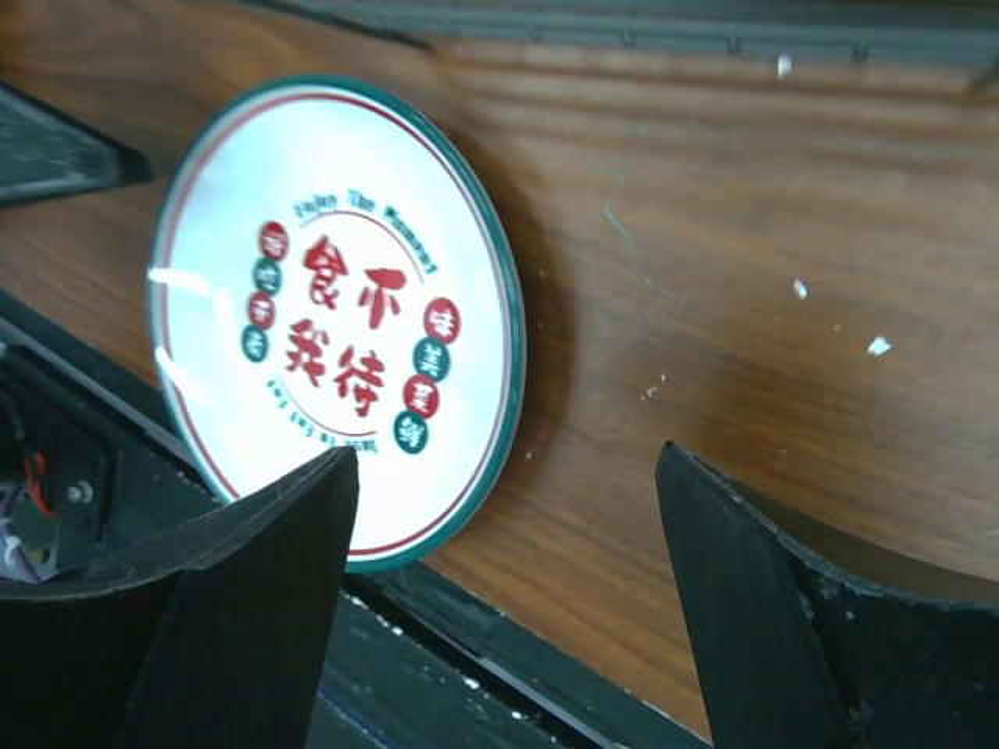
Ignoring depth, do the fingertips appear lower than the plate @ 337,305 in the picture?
Yes.
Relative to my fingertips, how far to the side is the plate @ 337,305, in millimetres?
It's 73 mm to the left.
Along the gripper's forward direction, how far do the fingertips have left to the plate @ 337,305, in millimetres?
111 mm.
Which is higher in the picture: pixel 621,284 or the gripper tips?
In the picture, pixel 621,284 appears higher than the gripper tips.
